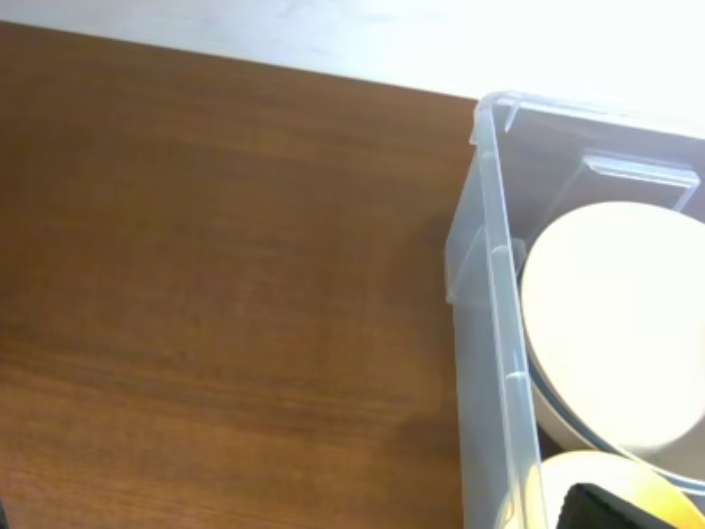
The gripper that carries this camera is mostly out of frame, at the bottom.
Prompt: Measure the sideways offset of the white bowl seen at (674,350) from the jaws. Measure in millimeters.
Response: right by 285 mm

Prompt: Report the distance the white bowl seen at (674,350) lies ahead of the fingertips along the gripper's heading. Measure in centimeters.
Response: 29.7 cm

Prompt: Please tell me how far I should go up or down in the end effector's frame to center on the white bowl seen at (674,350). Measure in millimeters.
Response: down by 137 mm

